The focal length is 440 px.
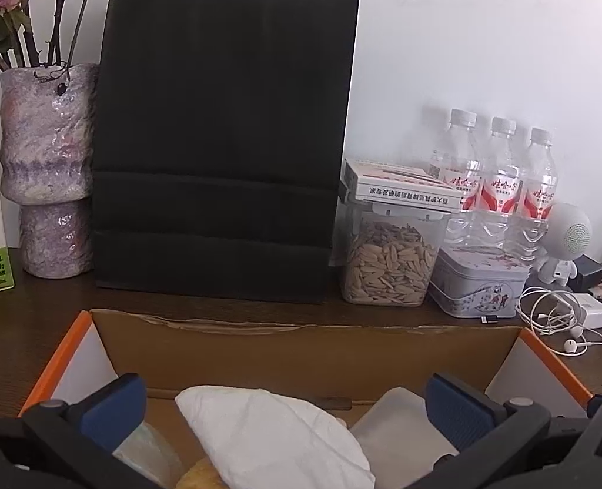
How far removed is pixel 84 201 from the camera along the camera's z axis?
445 mm

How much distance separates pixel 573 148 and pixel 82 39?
0.69m

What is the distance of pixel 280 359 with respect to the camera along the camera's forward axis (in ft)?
0.97

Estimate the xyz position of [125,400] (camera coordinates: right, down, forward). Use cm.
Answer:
(-5.0, 4.4, 11.2)

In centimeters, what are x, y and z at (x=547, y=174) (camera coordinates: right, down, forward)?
(33.2, -9.8, 52.2)

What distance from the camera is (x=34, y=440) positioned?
7.3 cm

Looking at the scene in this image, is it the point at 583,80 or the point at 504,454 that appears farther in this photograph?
the point at 583,80

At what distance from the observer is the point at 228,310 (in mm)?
443

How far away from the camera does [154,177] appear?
42.1 cm

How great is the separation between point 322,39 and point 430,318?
0.31 m

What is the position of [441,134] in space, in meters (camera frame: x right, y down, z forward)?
(0.180, -0.142, 0.534)

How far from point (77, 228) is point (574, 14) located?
0.73m

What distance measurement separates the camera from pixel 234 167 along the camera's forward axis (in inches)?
16.67

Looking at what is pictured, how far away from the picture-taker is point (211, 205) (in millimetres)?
433

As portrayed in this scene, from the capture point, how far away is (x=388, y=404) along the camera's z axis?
23.8 cm

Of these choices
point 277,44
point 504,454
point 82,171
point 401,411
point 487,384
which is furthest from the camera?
point 82,171

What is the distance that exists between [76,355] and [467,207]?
1.513ft

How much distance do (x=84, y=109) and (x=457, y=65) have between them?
1.461 ft

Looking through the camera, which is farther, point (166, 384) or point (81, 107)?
point (81, 107)

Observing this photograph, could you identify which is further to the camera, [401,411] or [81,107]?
[81,107]

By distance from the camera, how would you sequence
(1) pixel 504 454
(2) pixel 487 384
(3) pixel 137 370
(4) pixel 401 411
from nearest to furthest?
1. (1) pixel 504 454
2. (4) pixel 401 411
3. (3) pixel 137 370
4. (2) pixel 487 384

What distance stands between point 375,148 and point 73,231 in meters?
0.38

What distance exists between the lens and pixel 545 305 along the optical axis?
1.627 feet
